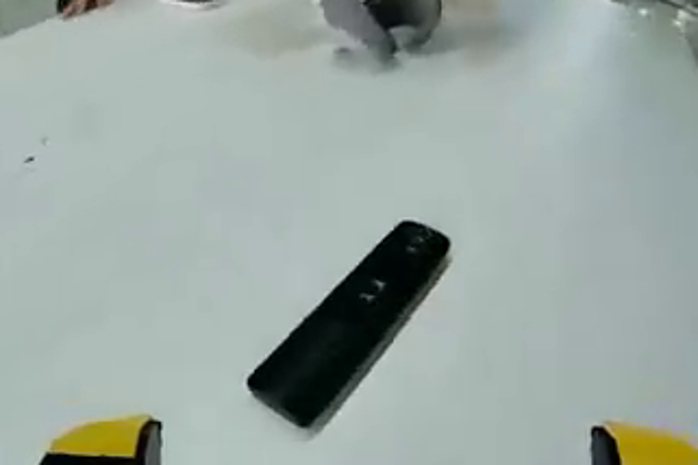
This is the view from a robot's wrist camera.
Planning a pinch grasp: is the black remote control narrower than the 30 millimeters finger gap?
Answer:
No
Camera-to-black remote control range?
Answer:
228 millimeters
